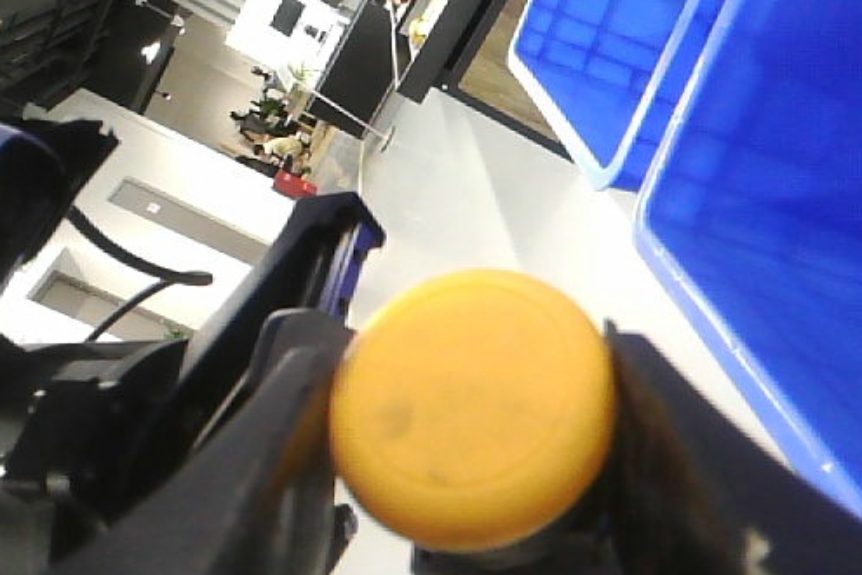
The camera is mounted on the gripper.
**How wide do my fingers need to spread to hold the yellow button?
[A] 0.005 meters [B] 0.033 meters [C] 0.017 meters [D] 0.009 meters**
B

